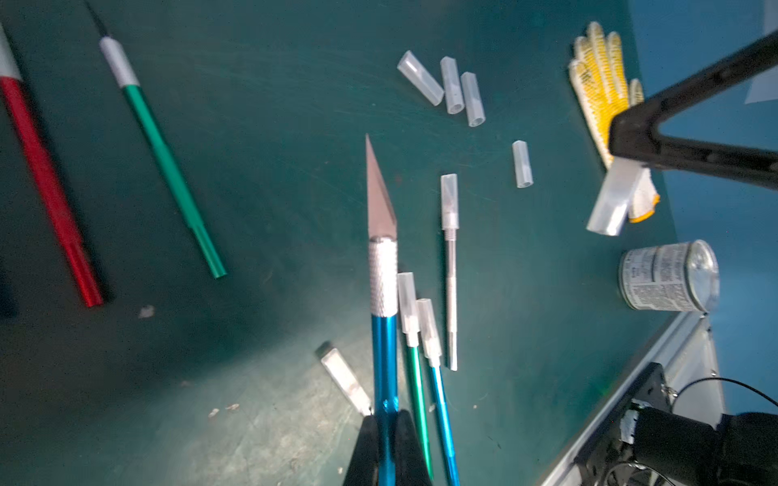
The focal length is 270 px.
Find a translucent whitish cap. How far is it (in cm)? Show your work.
Position in the image: (449, 196)
Endpoints: (448, 174), (450, 229)
Apparent size = √((450 − 448)² + (229 − 174)²) = 55 px
Physical size ≈ 4.1 cm
Distance from the camera = focal length × physical size / apparent size = 270 × 4.1 / 55 = 20.1 cm
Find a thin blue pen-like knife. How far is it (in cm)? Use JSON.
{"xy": [385, 335], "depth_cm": 8.6}
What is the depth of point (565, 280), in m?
0.282
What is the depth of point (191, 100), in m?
0.142
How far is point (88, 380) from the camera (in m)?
0.121
